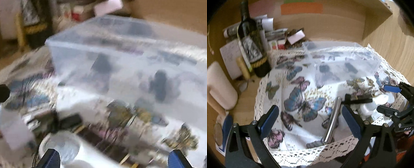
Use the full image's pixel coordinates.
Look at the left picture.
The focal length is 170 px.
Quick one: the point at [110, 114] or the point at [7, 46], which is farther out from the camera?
The point at [7, 46].
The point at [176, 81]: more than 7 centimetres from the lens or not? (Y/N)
Y.
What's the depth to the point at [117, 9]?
About 36.9 centimetres.
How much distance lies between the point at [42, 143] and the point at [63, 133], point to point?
About 2.2 centimetres.
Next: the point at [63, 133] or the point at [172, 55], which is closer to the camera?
The point at [63, 133].
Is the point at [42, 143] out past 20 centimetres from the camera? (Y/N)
N.
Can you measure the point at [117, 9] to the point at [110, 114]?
About 27.4 centimetres.
